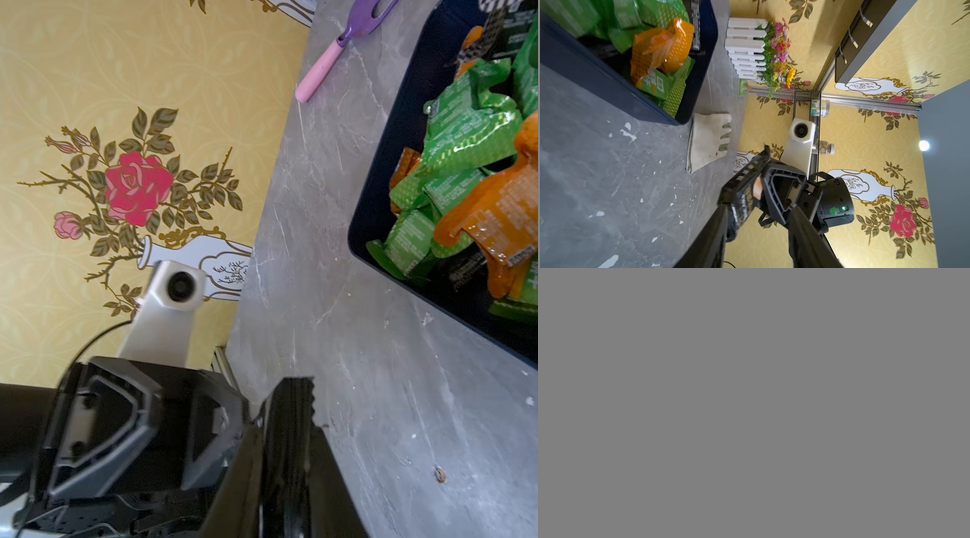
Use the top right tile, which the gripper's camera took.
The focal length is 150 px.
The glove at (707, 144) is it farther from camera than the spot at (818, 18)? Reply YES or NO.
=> NO
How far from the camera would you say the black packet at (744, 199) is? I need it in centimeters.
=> 11.8
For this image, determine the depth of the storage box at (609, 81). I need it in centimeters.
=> 11.8
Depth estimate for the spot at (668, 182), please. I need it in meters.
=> 0.276
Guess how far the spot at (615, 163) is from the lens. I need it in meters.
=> 0.177
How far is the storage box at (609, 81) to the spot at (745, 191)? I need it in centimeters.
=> 13.5
